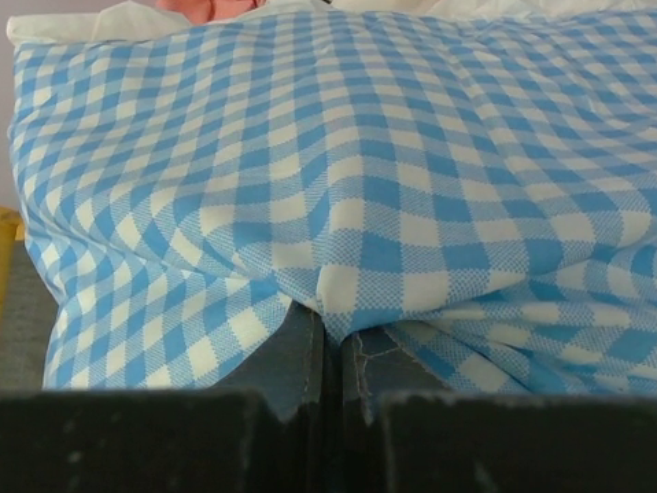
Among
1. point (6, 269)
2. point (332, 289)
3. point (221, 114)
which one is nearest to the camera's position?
point (332, 289)

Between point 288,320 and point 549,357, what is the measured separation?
0.245ft

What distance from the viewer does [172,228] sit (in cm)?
16.0

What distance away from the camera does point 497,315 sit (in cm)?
13.5

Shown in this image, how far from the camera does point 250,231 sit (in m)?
0.146

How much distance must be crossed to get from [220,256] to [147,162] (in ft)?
0.235

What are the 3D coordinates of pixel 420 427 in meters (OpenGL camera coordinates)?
(0.006, -0.011, -0.032)

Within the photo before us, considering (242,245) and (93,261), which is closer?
(242,245)

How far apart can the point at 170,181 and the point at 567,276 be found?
0.128m

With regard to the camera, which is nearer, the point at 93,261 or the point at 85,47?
the point at 93,261

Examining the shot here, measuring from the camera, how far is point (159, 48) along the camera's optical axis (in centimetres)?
26.9

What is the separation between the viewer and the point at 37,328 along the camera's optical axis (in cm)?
62.3

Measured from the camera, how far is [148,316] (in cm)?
15.8

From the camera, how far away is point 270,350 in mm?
95

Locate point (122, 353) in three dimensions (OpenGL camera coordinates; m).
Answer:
(-0.059, -0.030, -0.155)

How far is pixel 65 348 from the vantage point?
0.566 ft

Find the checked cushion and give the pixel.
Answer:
[357, 133]

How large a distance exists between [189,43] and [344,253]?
19.4 centimetres
